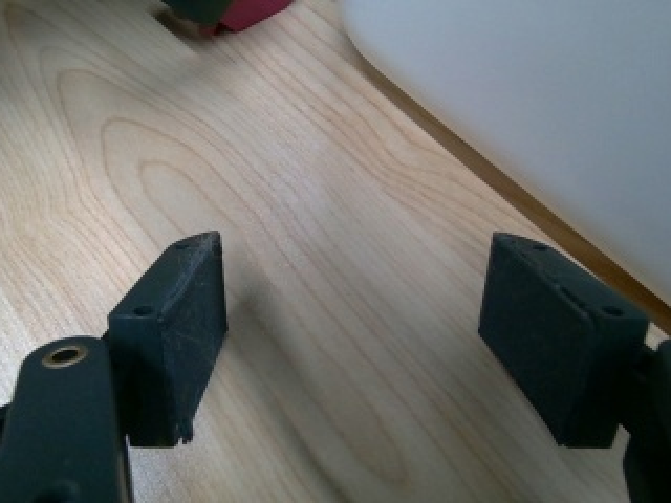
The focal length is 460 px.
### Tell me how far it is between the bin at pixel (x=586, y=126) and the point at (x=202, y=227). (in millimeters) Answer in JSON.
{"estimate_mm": 90}

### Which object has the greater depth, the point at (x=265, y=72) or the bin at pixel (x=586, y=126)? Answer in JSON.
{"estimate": "point at (x=265, y=72)"}

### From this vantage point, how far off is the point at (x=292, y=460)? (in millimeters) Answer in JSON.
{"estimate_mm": 92}

